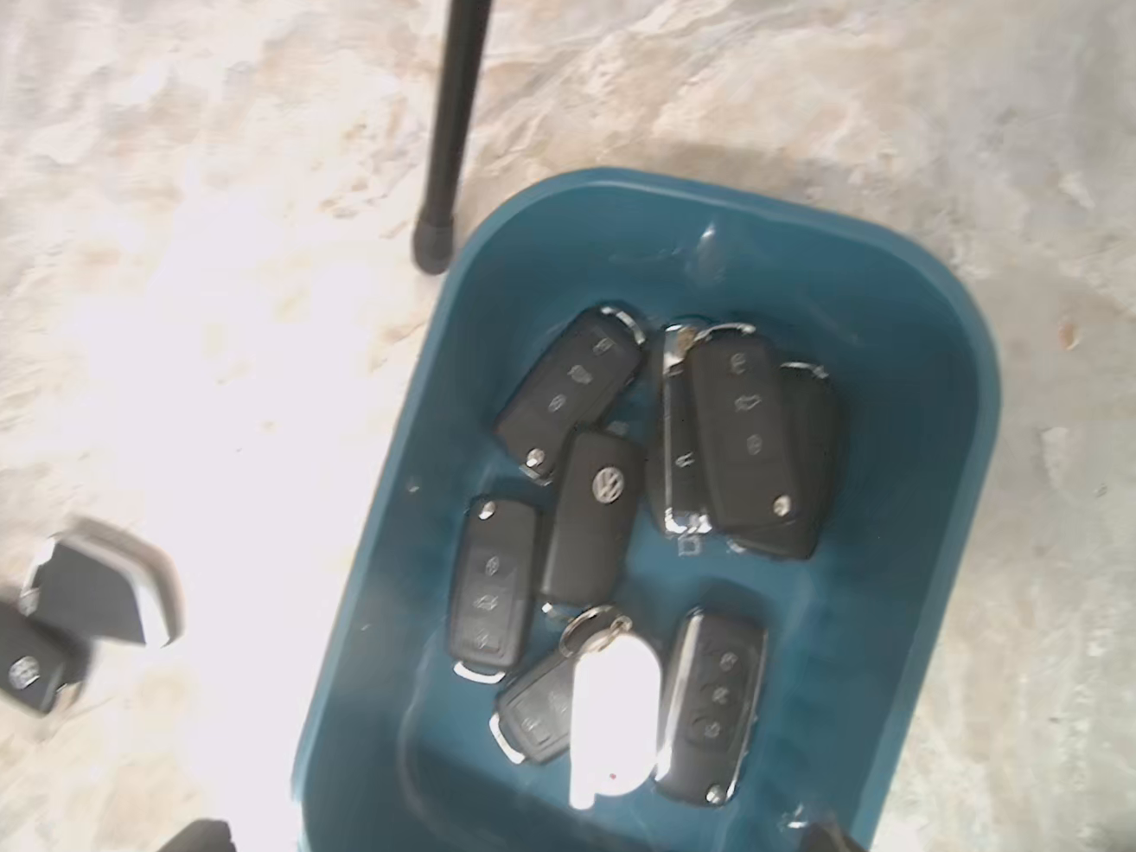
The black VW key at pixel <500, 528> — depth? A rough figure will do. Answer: Around 236 millimetres
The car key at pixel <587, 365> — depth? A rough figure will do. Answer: Around 232 millimetres
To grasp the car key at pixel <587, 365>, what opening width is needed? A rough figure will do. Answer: Around 33 millimetres
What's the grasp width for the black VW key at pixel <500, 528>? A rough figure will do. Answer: Around 31 millimetres
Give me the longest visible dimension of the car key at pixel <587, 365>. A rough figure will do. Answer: Around 71 millimetres
